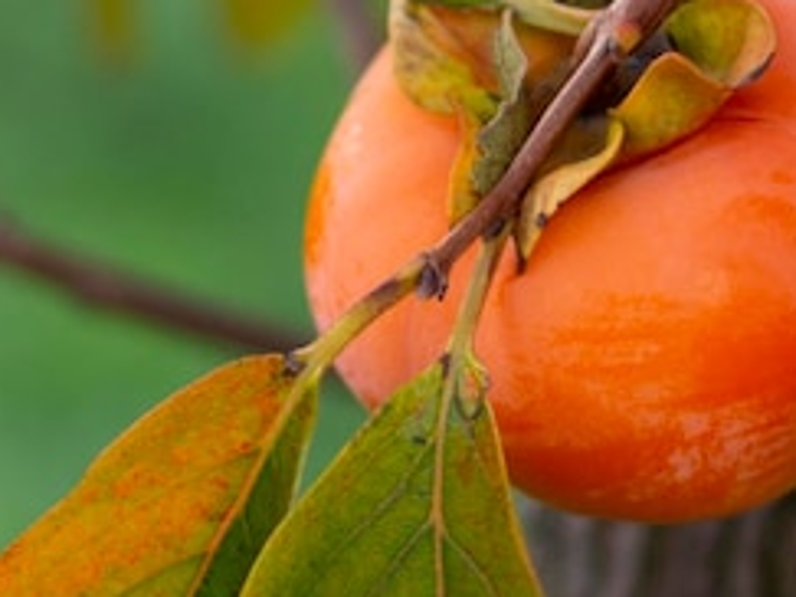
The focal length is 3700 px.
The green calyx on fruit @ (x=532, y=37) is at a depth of 17.3 inches.
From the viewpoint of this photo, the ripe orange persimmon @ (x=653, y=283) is 16.6 inches away.
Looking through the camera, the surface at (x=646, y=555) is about 23.5 inches away.
